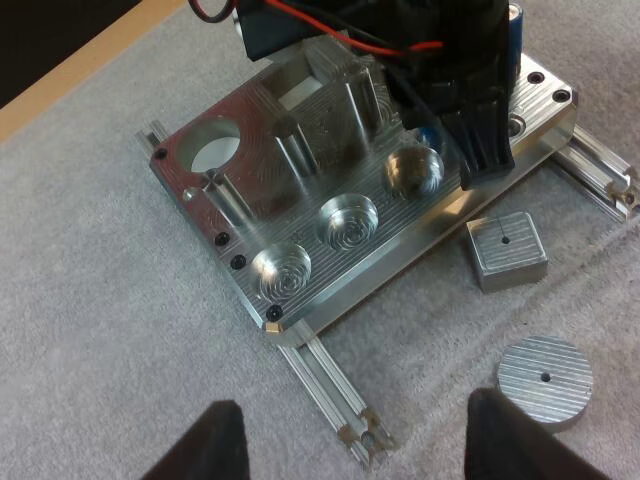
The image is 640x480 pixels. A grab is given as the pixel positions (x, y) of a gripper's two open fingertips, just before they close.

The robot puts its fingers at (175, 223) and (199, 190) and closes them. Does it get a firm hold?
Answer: No

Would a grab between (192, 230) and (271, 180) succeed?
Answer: Yes

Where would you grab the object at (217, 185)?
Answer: [[207, 223], [255, 186]]

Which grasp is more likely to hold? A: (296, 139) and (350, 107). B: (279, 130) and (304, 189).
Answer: B

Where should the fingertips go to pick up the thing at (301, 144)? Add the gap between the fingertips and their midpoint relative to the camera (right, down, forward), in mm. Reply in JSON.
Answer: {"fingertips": [[272, 169], [325, 142]], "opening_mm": 39, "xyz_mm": [-21, -62, 395]}

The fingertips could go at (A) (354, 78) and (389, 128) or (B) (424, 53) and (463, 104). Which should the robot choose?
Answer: A

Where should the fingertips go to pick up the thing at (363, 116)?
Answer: [[336, 117], [393, 97]]

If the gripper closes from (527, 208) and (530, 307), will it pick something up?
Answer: Yes

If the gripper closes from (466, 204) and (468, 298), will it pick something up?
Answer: No

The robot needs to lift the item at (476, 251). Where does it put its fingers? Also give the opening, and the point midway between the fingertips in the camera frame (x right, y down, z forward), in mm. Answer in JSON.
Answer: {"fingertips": [[464, 275], [547, 241]], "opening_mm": 57, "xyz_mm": [113, 5, 396]}

